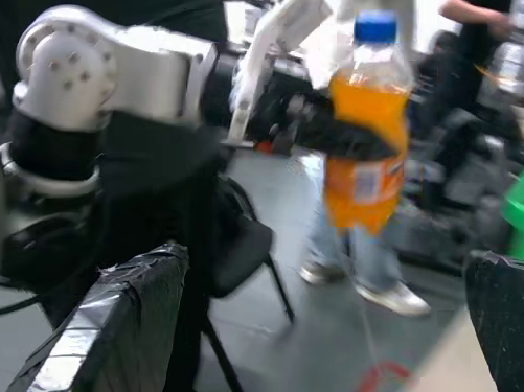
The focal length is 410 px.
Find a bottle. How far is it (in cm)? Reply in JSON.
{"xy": [371, 86], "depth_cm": 28.4}
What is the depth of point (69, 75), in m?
0.27
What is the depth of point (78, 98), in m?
0.28
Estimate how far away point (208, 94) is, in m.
0.30
